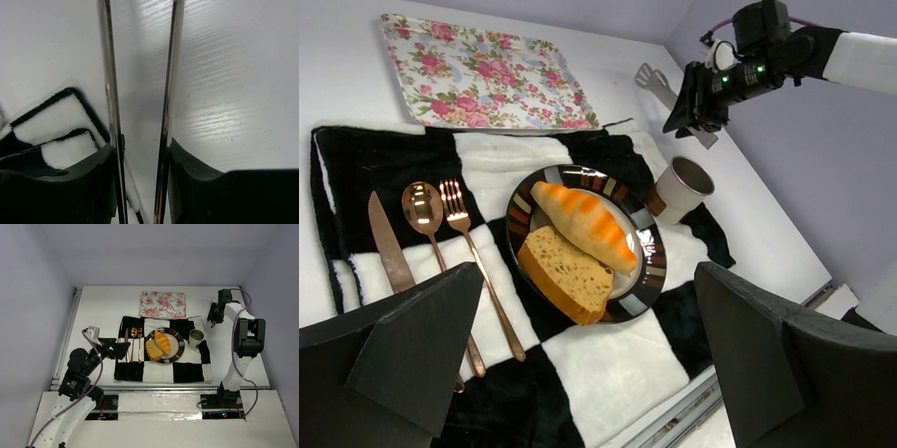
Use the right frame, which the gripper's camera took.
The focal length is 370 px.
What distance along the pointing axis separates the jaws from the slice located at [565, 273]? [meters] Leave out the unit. 0.125
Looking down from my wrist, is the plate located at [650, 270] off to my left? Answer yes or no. No.
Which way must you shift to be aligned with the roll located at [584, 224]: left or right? left
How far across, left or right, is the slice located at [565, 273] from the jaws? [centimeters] 3.0 left
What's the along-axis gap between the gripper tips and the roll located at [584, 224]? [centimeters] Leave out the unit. 17.9
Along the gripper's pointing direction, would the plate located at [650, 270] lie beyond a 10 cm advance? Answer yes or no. Yes.
